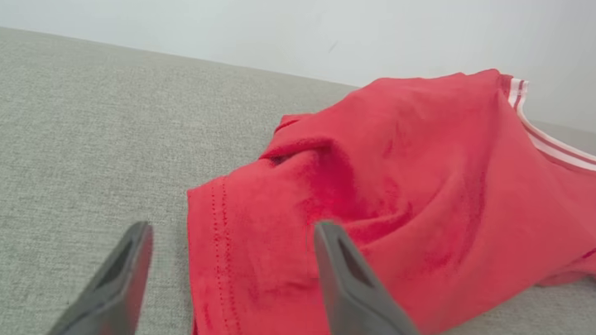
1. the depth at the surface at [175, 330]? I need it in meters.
That's 0.161 m.
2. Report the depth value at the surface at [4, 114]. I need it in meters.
Around 0.239 m.
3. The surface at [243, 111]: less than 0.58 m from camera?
Yes.
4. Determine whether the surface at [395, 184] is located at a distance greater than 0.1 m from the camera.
Yes.
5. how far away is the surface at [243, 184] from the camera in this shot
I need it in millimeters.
Around 188 mm.
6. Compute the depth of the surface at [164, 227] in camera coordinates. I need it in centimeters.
About 20.2 cm.
